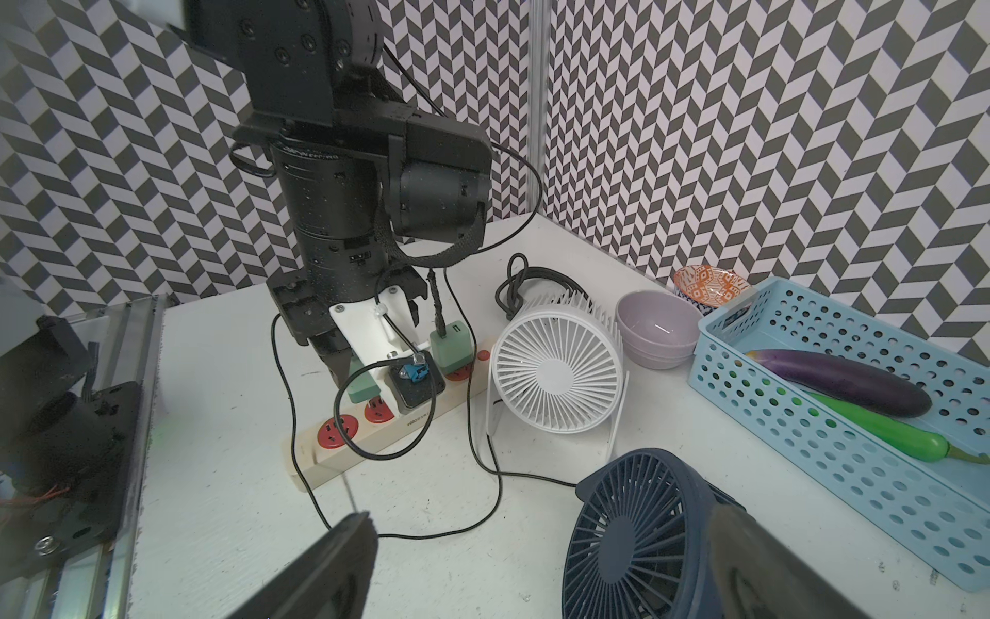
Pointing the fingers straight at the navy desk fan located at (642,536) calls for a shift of 7 cm right and 11 cm down.
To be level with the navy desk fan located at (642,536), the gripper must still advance 7 cm.
